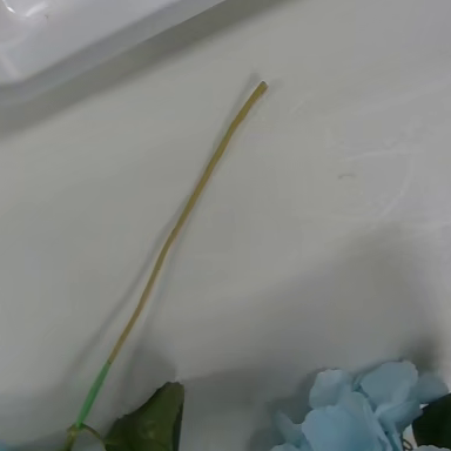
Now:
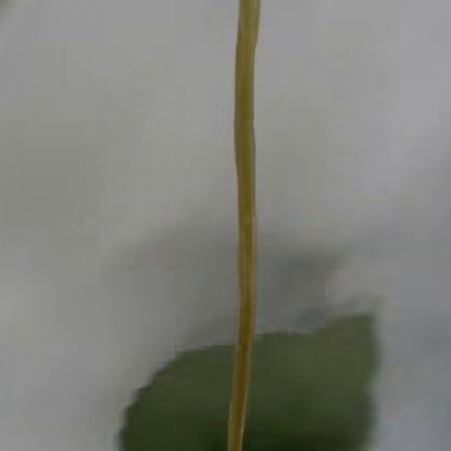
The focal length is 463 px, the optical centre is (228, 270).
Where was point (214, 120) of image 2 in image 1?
[154, 220]
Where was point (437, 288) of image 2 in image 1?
[256, 361]
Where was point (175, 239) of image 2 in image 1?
[103, 279]
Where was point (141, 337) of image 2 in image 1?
[53, 333]
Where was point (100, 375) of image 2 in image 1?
[11, 350]
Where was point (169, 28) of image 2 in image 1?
[146, 164]
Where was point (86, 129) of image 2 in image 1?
[72, 196]
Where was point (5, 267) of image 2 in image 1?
out of view
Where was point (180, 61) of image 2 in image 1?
[146, 182]
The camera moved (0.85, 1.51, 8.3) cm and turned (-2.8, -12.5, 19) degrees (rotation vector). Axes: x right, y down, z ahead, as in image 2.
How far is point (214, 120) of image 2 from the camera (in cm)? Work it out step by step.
Same point in image 1: (154, 220)
Lens distortion: small
Without the rotation = (154, 220) rotated by (2.8, 12.5, -19) degrees = (238, 208)
Disparity in y = 208 - 120 = 88 px
Pixels from centre = 208 - 270 = -62 px
Depth = (focal length * move down - pixels from centre * move ahead) / disparity = (463 * 1.51 - (-62) * 8.3) / 88 = (699.13 - (-514.6)) / 88 = 1213.73 / 88 = 13.8 cm
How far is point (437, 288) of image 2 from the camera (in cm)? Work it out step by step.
Same point in image 1: (256, 361)
Lens distortion: small
Without the rotation = (256, 361) rotated by (2.8, 12.5, -19) degrees = (384, 310)
Disparity in x = 384 - 437 = -53 px
Pixels from centre = 384 - 228 = 156 px
Depth = (focal length * move right - pixels from centre * move ahead) / disparity = (463 * 0.85 - 156 * 8.3) / (-53) = (393.55 - 1294.8) / (-53) = -901.25 / (-53) = 17.0 cm
